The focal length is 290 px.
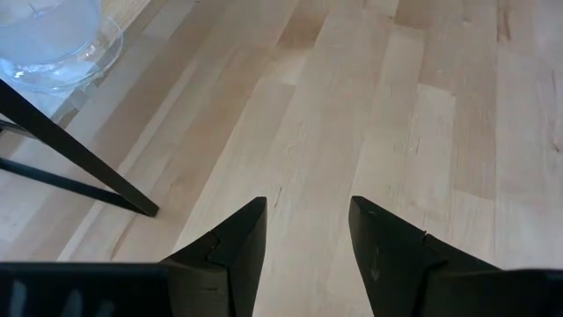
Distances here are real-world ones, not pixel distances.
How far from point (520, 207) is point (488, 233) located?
0.158 ft

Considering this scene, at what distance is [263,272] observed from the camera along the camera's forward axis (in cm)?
7.6

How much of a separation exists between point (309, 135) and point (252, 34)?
18.1 centimetres

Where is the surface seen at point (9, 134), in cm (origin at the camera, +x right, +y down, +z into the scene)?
(-30.1, -3.0, 30.9)

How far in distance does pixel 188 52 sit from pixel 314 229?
280 mm

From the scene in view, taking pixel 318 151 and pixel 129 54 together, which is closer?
pixel 318 151

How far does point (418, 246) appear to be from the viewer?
0.214 ft

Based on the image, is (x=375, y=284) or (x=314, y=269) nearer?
(x=375, y=284)

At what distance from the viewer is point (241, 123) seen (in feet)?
1.06

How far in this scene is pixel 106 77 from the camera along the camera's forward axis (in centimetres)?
35.0

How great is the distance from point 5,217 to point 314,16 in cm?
43.4

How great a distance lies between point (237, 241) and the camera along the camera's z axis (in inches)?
2.80

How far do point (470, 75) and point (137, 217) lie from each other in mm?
423

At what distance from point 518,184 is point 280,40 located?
32.6cm

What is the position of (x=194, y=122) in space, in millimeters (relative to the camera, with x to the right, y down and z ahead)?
(-101, -44, 322)

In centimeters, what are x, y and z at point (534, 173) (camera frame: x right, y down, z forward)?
(26.4, 1.2, 29.7)

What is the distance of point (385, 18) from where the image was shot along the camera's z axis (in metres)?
0.41

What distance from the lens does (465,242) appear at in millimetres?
263

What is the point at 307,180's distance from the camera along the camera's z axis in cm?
29.1

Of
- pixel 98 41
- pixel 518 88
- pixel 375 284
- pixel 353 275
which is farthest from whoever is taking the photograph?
pixel 518 88

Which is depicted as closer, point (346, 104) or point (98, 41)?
point (98, 41)

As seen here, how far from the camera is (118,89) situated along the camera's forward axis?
34.3 cm

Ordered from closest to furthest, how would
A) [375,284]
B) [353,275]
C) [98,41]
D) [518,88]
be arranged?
[375,284] → [98,41] → [353,275] → [518,88]
